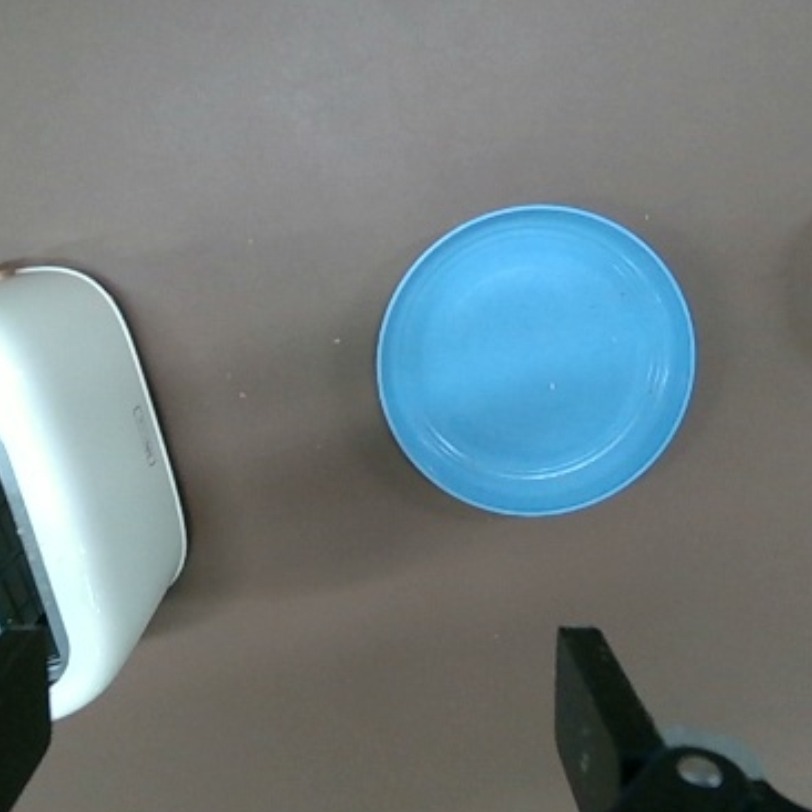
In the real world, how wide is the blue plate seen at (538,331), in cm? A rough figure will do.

20

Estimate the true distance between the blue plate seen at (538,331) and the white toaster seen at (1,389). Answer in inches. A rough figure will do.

13

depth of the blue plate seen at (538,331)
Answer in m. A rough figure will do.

0.55

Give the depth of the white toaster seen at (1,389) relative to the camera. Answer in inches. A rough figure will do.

16

